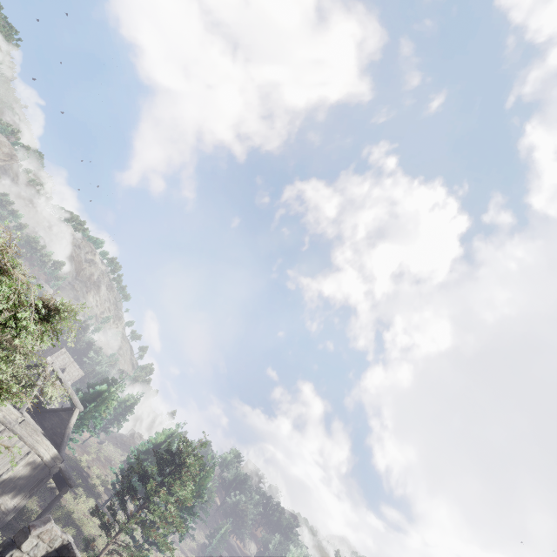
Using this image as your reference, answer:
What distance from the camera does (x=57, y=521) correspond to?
23.0 meters

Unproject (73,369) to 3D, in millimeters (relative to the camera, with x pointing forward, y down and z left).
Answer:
(45344, 14808, 33370)

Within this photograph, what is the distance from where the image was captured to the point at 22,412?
17984 millimetres

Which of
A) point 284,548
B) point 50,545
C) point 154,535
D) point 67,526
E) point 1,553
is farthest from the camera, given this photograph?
point 284,548

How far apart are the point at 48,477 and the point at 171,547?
9576 millimetres

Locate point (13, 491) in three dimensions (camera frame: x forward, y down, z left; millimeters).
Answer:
(17547, 13407, 16697)

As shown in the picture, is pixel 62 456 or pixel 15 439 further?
pixel 62 456

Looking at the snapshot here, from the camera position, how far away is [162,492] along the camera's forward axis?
62.0ft

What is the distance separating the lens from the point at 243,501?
255ft

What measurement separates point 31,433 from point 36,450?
1.22 metres

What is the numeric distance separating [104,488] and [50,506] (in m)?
28.6

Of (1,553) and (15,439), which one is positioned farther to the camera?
(15,439)

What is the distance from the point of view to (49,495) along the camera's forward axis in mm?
26125

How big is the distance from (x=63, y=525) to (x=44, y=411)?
9.66 metres

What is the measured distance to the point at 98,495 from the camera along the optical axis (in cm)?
3591

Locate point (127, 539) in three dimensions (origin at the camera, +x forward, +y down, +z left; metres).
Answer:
(32.34, 30.27, 17.54)

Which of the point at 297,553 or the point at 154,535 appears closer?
the point at 154,535

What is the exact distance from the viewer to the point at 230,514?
73.9 meters

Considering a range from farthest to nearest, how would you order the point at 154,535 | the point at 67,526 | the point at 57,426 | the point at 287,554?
the point at 287,554 → the point at 67,526 → the point at 57,426 → the point at 154,535

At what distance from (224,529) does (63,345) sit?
58.5 meters

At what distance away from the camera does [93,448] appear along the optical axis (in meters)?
55.6

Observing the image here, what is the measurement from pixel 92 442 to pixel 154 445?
35.3 m

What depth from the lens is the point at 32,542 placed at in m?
9.38
